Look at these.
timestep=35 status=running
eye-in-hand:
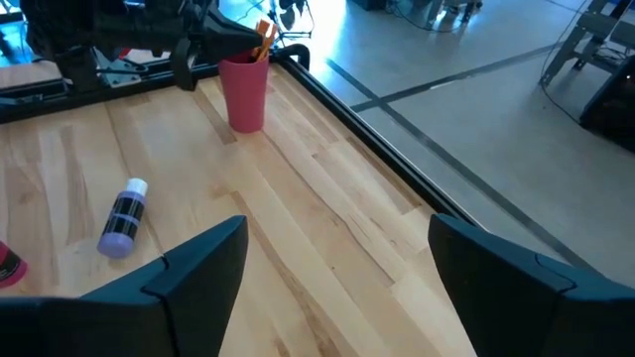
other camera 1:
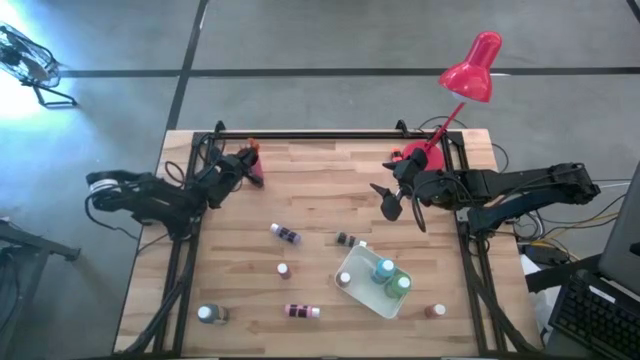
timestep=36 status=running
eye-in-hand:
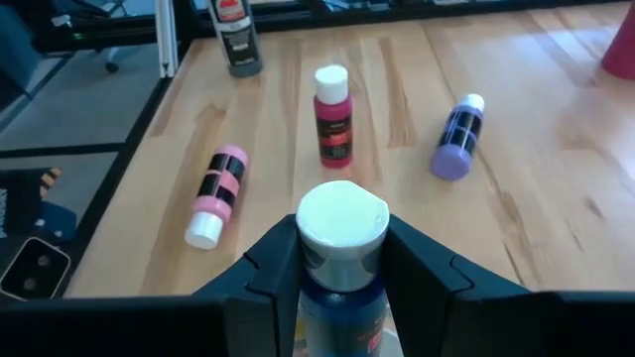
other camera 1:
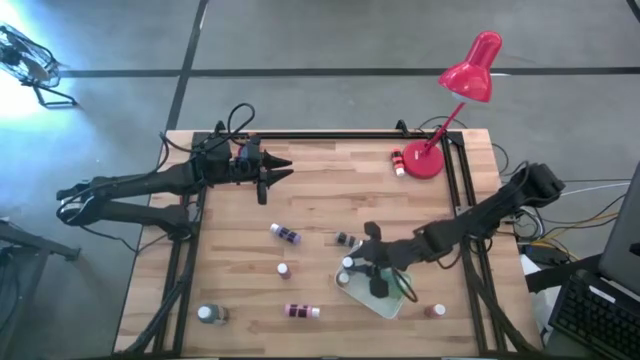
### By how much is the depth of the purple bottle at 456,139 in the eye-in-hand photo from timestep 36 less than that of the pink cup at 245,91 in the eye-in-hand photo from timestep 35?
185 mm

